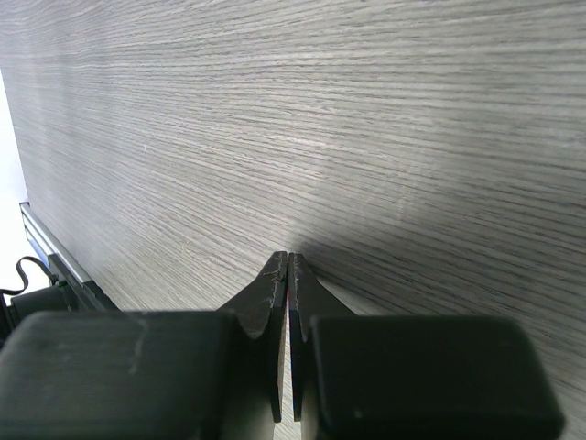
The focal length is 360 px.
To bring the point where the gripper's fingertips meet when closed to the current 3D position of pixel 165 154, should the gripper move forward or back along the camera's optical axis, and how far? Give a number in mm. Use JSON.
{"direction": "forward", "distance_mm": 68}

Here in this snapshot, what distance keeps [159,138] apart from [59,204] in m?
0.305

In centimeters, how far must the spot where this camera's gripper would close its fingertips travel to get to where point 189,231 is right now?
9.0

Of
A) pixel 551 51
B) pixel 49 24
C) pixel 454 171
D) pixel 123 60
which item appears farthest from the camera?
pixel 49 24

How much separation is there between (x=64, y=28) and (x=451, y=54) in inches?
12.96

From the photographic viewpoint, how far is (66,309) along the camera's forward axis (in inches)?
17.11

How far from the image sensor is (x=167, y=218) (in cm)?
23.4

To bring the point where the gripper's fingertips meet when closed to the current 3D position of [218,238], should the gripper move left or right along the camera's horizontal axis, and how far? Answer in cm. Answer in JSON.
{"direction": "left", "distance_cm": 3.8}

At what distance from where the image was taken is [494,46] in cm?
8.6

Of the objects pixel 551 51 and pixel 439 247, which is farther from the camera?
pixel 439 247

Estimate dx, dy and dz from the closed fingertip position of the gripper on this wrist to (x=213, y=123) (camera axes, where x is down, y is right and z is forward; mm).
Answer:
(-65, -37, 26)

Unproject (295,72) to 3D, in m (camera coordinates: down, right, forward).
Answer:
(-0.054, 0.000, 0.132)

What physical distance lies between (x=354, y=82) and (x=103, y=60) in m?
0.219

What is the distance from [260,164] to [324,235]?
1.72 inches

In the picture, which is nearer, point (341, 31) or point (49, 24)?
point (341, 31)

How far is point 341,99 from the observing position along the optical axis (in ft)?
0.395

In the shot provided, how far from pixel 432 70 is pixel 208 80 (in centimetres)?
11.1

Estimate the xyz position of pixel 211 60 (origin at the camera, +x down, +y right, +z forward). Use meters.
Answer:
(-0.074, -0.039, 0.166)

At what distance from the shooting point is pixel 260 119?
151 millimetres

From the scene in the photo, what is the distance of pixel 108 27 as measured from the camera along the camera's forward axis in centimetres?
23.6

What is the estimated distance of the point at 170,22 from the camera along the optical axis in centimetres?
18.3

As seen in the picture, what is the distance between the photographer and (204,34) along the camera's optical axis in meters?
0.166

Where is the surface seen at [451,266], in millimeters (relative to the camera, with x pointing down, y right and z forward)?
(14, 47, 106)

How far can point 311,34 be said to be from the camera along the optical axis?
0.123 metres

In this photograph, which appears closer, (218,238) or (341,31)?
(341,31)

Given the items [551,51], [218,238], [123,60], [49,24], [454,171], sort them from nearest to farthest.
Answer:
[551,51]
[454,171]
[218,238]
[123,60]
[49,24]

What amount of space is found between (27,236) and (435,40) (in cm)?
77.2
